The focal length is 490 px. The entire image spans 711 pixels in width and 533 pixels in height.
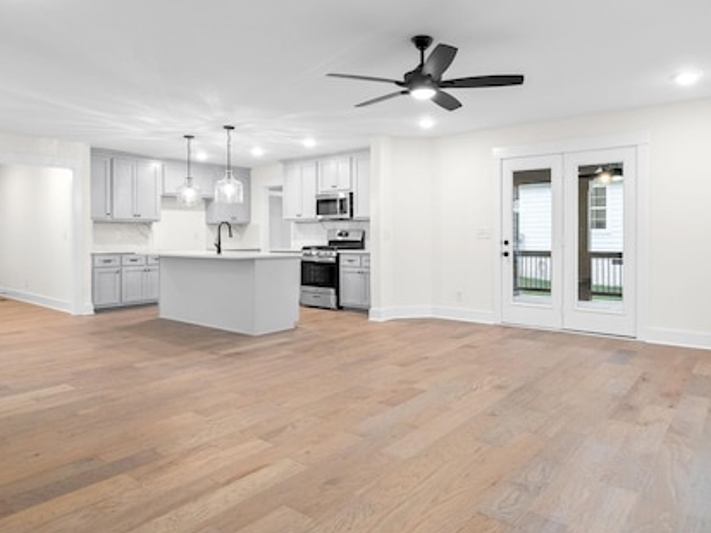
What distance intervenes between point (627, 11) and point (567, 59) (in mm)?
798

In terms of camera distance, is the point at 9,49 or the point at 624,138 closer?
the point at 9,49

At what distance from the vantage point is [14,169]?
31.0 ft

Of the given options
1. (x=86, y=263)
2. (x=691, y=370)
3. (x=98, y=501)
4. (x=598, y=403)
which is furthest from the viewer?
(x=86, y=263)

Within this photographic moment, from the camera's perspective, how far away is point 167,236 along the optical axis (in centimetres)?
913

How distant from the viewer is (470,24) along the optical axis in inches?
115

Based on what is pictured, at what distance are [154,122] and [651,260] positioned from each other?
573 cm

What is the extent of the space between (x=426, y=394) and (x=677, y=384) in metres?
1.92

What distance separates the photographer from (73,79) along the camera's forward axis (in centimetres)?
432

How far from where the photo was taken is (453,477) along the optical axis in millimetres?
2319

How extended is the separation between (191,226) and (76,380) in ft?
18.4

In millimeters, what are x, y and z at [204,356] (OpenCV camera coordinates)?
(-1370, 824, 4778)

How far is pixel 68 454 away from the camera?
9.14 feet

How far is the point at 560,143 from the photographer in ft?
17.2

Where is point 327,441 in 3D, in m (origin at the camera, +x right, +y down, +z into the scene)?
(-0.13, 0.96, 2.79)

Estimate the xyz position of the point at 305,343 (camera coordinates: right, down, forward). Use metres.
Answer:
(-0.49, 0.79, 5.27)

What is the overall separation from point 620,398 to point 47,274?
28.2 feet

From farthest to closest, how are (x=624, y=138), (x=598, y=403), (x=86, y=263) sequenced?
(x=86, y=263)
(x=624, y=138)
(x=598, y=403)

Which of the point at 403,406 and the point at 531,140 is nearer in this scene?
the point at 403,406

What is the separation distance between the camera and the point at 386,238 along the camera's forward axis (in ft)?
21.5

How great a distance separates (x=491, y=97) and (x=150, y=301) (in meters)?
6.40

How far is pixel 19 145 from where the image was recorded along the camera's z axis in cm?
687

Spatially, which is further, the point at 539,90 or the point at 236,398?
the point at 539,90
